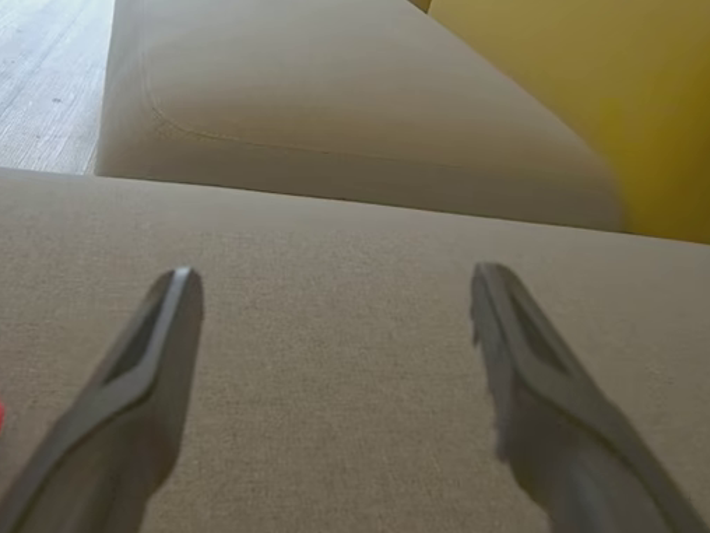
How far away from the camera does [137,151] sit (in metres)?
0.619

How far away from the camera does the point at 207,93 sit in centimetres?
64.7

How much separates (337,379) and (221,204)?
0.553ft

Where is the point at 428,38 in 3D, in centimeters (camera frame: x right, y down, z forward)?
(11.2, -34.8, 102.8)

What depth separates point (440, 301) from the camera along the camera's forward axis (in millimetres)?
368

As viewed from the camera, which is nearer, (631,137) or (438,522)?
(438,522)

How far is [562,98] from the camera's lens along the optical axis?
0.998 m

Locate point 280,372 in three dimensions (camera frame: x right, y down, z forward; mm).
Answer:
(-32, 45, 290)

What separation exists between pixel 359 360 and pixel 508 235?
204mm

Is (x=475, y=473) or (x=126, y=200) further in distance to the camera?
(x=126, y=200)

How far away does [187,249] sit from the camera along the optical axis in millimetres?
360

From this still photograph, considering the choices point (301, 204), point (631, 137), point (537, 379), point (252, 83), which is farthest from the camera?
point (631, 137)

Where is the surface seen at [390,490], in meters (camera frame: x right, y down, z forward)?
(0.013, 0.082, 0.255)

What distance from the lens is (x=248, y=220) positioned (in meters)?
0.407

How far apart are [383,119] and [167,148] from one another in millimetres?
216

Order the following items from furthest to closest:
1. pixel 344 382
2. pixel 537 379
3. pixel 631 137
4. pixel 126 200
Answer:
pixel 631 137, pixel 126 200, pixel 344 382, pixel 537 379

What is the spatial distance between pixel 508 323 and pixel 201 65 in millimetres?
663

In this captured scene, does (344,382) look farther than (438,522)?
Yes

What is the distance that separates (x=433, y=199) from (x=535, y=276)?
0.272 metres

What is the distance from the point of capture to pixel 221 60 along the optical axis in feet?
2.321

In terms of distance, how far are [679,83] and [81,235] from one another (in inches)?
27.00

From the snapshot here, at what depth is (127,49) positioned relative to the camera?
79.9 cm

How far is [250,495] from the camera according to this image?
0.239m
